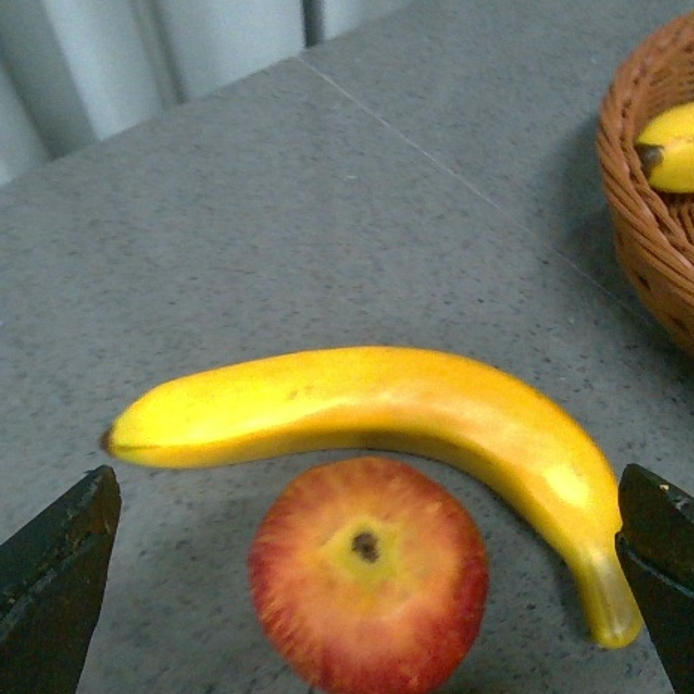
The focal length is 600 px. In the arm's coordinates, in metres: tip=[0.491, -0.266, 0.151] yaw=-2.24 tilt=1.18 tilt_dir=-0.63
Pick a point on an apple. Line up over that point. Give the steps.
Apple: at (366, 573)
Going straight down, the gripper lands at: (355, 581)
Offset right in the picture ≈ 0.002 m
Offset up in the picture ≈ 0.002 m
Picture right, in the arm's axes = (cos(yaw), sin(yaw)) = (cos(-2.24), sin(-2.24)) = (-0.620, -0.784)
Picture up, in the arm's axes = (-sin(yaw), cos(yaw)) = (0.784, -0.620)
Move = offset right · picture right + offset up · picture up = 0.002 · (-0.620, -0.784) + 0.002 · (0.784, -0.620) = (0.000, -0.003) m
Goal = tip + move = (0.491, -0.266) + (0.000, -0.003) = (0.491, -0.269) m
Length of the move = √(0.000² + (-0.003)²) = 0.003 m
Lined up already (within 0.02 m)? 0.003 < 0.02, so yes
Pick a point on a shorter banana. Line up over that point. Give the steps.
Shorter banana: at (379, 408)
Going straight down, the gripper lands at: (355, 581)
Offset right in the picture ≈ 0.011 m
Offset up in the picture ≈ 0.066 m
Picture right, in the arm's axes = (cos(yaw), sin(yaw)) = (cos(-2.24), sin(-2.24)) = (-0.620, -0.784)
Picture up, in the arm's axes = (-sin(yaw), cos(yaw)) = (0.784, -0.620)
Move = offset right · picture right + offset up · picture up = 0.011 · (-0.620, -0.784) + 0.066 · (0.784, -0.620) = (0.045, -0.050) m
Goal = tip + move = (0.491, -0.266) + (0.045, -0.050) = (0.536, -0.316) m
Length of the move = √(0.045² + (-0.050)²) = 0.067 m
Lined up already (within 0.02 m)? 0.067 ≥ 0.02, so no
